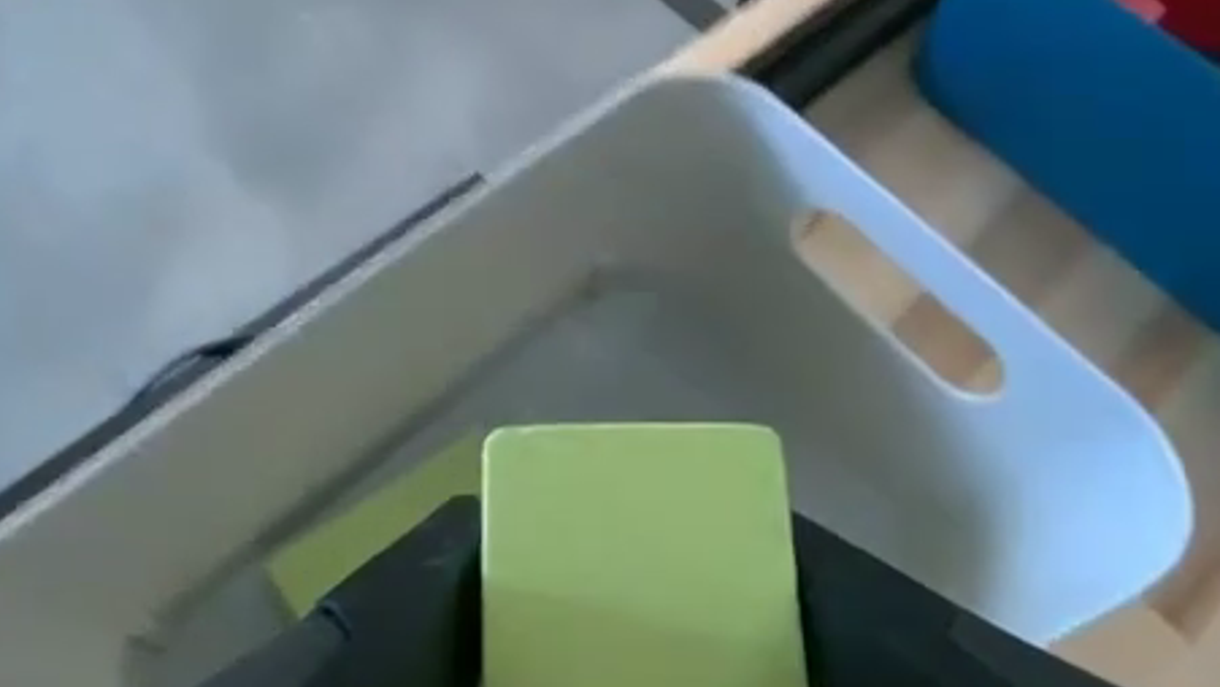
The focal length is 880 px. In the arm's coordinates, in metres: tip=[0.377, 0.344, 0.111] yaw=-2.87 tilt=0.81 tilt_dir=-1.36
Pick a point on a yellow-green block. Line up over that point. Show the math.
Yellow-green block: at (639, 593)
Where the gripper would land: (622, 542)
Gap right in the image ~ -0.002 m
Gap up in the image ~ -0.012 m
Image right, in the arm's axes = (cos(yaw), sin(yaw)) = (cos(-2.87), sin(-2.87)) = (-0.963, -0.268)
Image up, in the arm's axes = (-sin(yaw), cos(yaw)) = (0.268, -0.963)
Move = gap right * image right + gap up * image up = -0.002 * (-0.963, -0.268) + (-0.012) * (0.268, -0.963) = (-0.001, 0.012) m
Goal = tip + move = (0.377, 0.344) + (-0.001, 0.012) = (0.376, 0.356) m
Length of the move = sqrt((-0.001)**2 + 0.012**2) = 0.012 m
Lined up before the move (within 0.02 m)? 0.012 < 0.02, so yes
